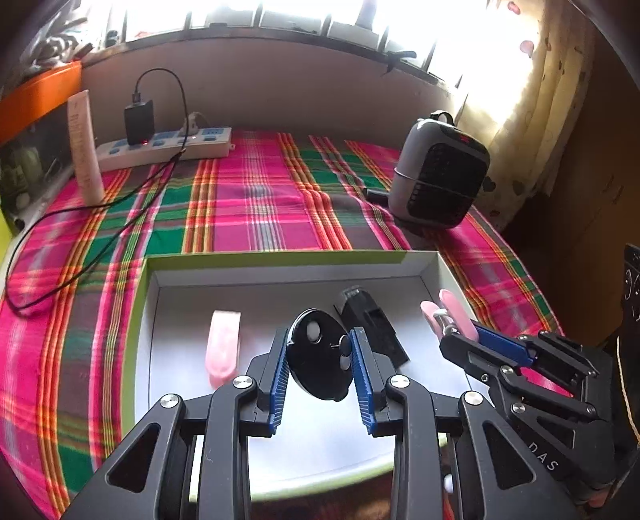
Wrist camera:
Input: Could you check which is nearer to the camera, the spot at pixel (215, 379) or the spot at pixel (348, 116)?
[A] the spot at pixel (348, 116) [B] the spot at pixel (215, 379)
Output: B
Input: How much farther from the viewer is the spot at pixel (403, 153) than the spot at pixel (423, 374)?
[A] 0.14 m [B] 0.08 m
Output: B
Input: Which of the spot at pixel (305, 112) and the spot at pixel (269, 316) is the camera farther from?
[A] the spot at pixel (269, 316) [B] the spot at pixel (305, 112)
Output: B
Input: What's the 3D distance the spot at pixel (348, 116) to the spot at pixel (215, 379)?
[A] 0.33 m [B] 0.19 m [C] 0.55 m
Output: C
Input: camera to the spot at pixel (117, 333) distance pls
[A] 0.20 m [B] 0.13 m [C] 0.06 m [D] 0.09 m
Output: B
